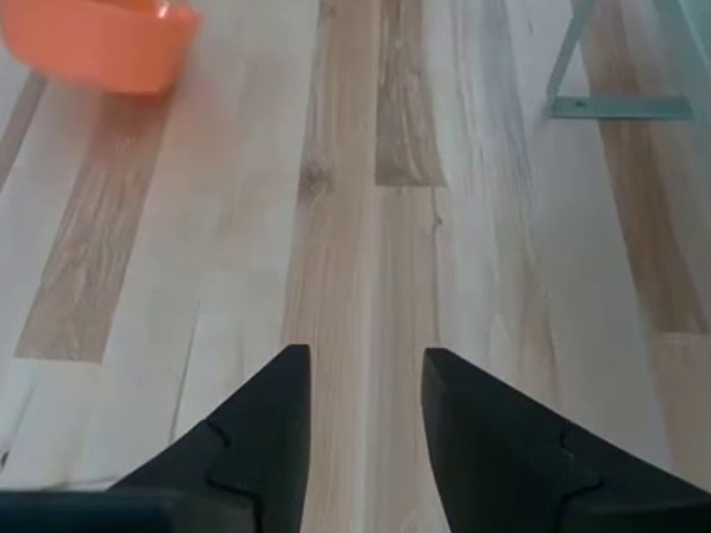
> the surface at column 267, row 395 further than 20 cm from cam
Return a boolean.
False
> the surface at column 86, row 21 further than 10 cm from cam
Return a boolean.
True
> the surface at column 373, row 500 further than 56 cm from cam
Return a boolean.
False
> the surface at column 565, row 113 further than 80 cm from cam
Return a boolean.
False
